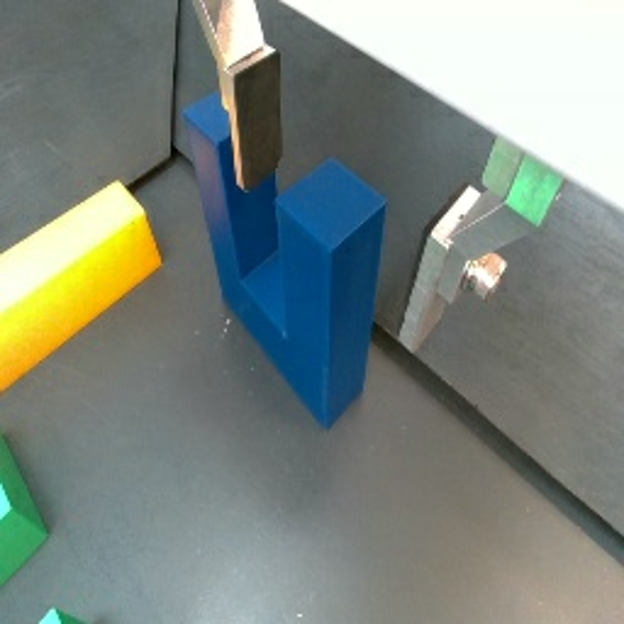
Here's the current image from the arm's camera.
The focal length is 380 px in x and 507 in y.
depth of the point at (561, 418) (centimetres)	18.1
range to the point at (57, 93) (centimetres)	28.0
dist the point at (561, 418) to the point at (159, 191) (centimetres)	29.9
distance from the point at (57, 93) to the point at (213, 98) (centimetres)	17.7
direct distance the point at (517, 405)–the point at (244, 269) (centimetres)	15.2
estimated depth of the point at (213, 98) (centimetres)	18.1
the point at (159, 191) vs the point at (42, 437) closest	point at (42, 437)
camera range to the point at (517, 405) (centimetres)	19.1
